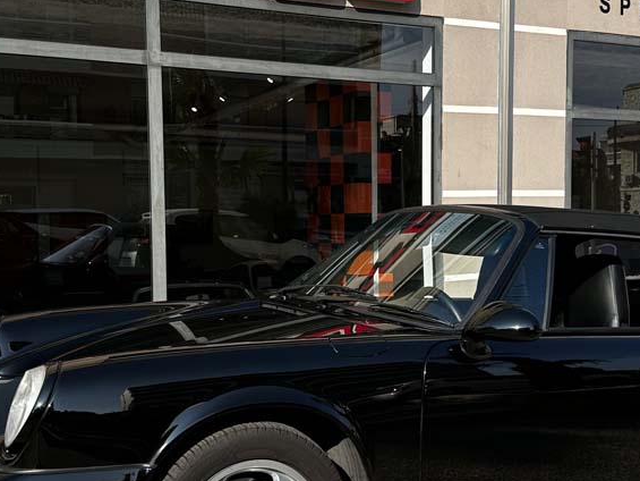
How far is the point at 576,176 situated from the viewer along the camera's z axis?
956 centimetres

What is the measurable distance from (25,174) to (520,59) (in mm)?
4512

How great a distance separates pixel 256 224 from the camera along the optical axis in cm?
838

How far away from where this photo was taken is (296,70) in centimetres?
844

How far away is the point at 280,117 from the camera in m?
8.45

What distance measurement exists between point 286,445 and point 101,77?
516 centimetres

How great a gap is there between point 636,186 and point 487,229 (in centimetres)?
637

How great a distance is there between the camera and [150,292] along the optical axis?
26.0ft

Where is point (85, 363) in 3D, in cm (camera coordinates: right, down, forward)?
(-73, 39, 316)

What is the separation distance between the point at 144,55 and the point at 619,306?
4.83 meters

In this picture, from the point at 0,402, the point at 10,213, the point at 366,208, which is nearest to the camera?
the point at 0,402

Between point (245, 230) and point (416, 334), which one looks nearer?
point (416, 334)

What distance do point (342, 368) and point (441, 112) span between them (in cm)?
584

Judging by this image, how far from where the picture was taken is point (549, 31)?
30.8 feet

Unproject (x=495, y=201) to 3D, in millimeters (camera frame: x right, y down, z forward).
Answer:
(1628, -360, 9340)

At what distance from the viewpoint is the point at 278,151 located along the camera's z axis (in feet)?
27.8

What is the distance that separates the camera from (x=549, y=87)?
938cm

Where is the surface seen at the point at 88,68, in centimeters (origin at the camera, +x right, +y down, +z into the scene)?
(-174, -129, 769)

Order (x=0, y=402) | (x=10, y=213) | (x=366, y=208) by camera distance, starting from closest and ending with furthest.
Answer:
1. (x=0, y=402)
2. (x=10, y=213)
3. (x=366, y=208)

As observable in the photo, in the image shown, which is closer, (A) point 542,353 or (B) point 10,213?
(A) point 542,353

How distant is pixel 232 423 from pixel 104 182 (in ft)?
16.0

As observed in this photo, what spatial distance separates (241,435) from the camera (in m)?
3.15

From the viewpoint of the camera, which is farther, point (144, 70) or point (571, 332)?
point (144, 70)
